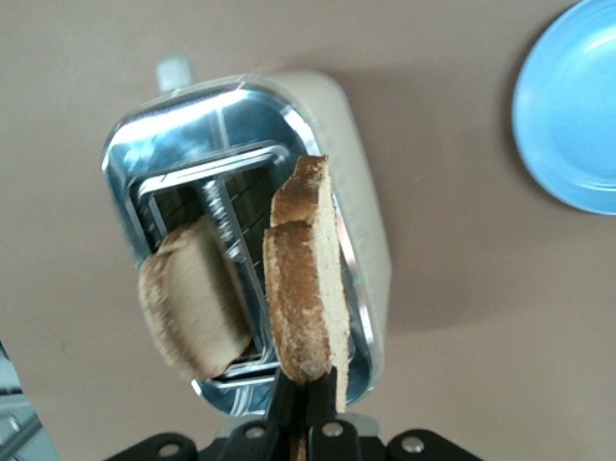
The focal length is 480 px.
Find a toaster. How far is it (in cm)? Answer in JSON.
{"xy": [210, 149], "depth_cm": 30.4}
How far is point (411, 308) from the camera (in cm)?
52.4
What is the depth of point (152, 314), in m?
0.293
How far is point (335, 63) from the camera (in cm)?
45.4
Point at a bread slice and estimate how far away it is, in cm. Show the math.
Pixel: (191, 302)
Edges: (166, 238), (217, 374)
Span in pixels = sqrt((217 - 166)^2 + (374 - 238)^2) = 145 px
True span ≈ 9.8 cm
Distance from the camera = focal length * true span / span in pixels = 480 * 9.8 / 145 = 32.4 cm
